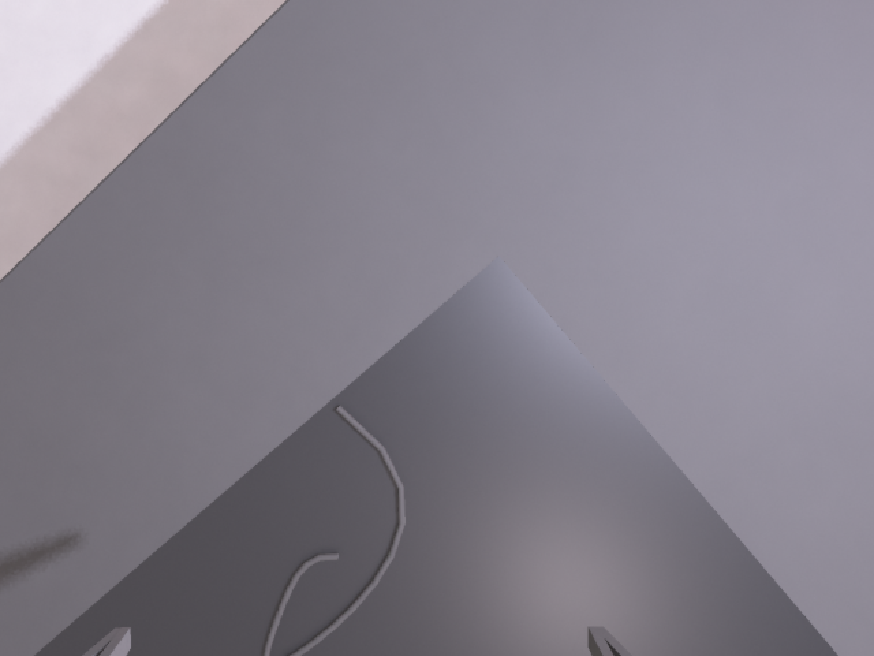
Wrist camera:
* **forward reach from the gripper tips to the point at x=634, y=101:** 26.9cm
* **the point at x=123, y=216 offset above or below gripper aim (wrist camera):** up 10.2cm
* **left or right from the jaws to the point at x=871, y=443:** right
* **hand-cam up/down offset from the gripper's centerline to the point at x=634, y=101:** up 16.6cm
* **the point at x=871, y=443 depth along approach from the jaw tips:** 26.8cm
